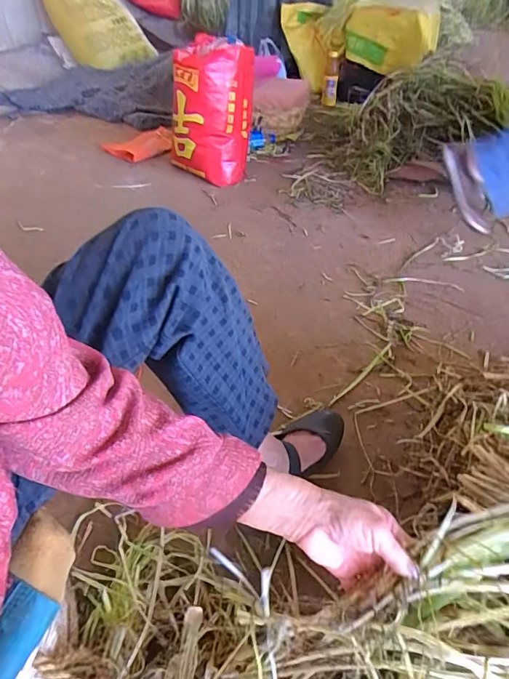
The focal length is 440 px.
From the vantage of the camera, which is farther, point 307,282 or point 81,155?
point 81,155

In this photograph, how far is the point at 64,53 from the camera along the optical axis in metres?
2.307

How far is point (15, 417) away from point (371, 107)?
64.37 inches

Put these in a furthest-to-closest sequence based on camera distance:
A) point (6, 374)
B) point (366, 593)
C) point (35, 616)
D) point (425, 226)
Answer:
point (425, 226)
point (366, 593)
point (35, 616)
point (6, 374)

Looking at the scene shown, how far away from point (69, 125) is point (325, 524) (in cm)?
205.3

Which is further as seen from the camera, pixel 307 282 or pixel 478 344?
pixel 307 282

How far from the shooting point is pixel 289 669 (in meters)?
0.433

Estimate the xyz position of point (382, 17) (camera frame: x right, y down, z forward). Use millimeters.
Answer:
(562, -1417, 1944)

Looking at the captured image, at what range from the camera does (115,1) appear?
2264 mm

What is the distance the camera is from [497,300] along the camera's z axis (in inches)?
39.76

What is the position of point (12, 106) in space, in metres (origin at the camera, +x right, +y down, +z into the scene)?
(-1.095, -1.055, 1.999)

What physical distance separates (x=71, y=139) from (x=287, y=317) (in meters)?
1.361

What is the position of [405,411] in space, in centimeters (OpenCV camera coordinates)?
(26.2, 12.4, 76.6)

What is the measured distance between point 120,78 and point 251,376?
2.121 metres

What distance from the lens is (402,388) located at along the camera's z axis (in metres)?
0.812

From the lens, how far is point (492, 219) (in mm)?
1265

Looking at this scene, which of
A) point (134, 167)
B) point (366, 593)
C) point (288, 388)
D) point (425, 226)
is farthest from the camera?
point (134, 167)

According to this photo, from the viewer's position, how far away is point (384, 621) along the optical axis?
0.373 metres

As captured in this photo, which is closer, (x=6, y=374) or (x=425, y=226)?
(x=6, y=374)

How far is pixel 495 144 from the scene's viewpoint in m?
1.061

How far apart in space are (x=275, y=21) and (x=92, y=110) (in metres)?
1.049

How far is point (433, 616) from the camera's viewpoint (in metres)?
0.365

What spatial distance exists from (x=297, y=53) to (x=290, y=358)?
81.69 inches
